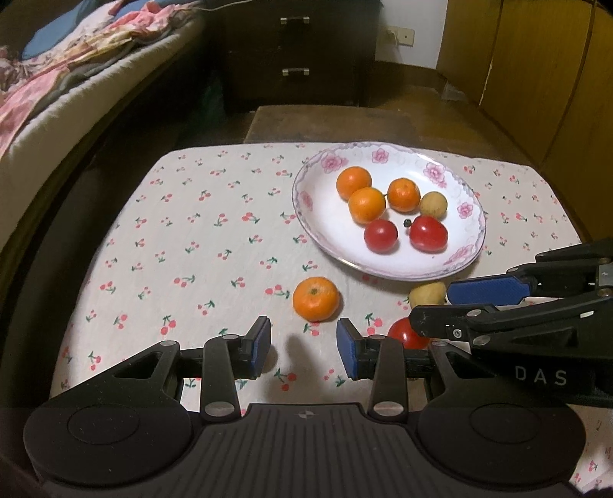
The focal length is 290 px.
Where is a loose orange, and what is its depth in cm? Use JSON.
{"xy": [316, 299], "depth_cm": 20.2}
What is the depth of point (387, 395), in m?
0.07
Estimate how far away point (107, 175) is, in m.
0.31
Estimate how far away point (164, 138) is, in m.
0.49
